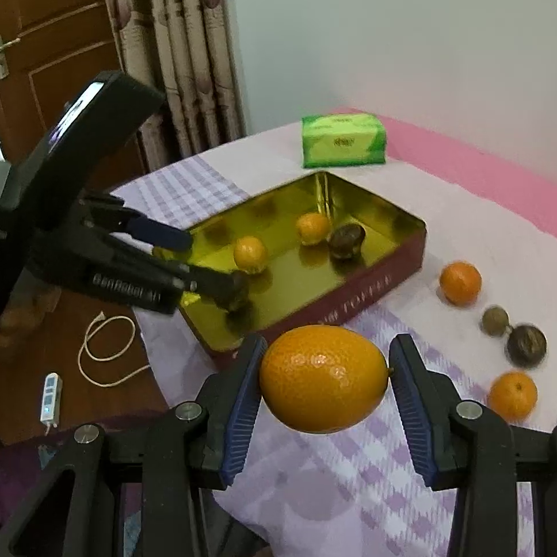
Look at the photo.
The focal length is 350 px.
Advising a photographer using on-camera flash on two matching objects: which risks being underexposed, the orange at x=321, y=377 or the green tissue pack? The green tissue pack
Sweeping a ruler's edge bottom-to-top across the picture, which object does it meet first, the orange at x=321, y=377 or the green tissue pack? The orange
Using a camera frame where z increases straight out from the lens, is the z value of the orange at x=321, y=377 smaller than that of the green tissue pack? Yes
